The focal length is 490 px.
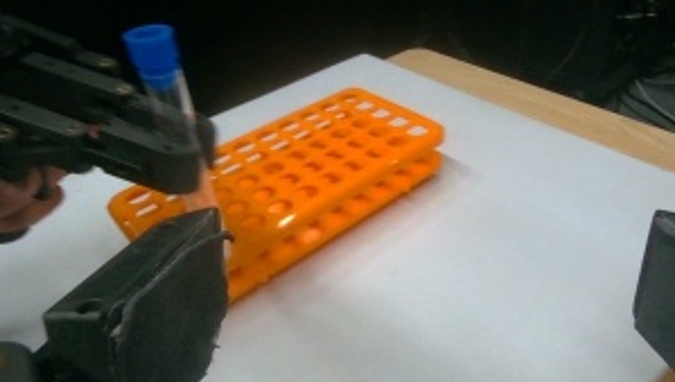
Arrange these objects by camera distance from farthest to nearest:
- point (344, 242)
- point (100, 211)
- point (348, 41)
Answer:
point (348, 41), point (100, 211), point (344, 242)

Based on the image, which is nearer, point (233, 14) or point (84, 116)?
point (84, 116)

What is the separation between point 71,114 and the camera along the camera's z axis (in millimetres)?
234

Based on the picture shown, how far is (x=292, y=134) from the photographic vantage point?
420 mm

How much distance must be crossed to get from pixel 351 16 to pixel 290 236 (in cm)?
126.5

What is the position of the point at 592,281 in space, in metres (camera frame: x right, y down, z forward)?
(0.170, 0.060, 0.311)

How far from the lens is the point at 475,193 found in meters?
0.402

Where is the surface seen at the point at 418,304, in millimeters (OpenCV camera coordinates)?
(54, 75, 319)

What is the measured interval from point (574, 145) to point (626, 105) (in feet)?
4.940

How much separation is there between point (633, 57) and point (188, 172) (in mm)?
1927

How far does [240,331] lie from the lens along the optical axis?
0.322 metres

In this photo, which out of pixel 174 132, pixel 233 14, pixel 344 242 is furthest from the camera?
pixel 233 14

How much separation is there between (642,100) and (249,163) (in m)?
1.769

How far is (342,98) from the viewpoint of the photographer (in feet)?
1.526

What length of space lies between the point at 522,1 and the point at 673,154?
1.173 metres

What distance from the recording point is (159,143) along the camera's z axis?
0.673 ft

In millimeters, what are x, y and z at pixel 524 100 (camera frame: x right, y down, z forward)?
(217, -104, 553)

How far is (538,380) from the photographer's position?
26.3 cm

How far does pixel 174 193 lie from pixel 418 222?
21.6 cm

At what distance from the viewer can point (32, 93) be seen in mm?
233

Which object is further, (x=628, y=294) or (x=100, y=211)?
(x=100, y=211)

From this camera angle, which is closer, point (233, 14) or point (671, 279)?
point (671, 279)

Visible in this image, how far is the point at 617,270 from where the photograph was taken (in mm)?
316
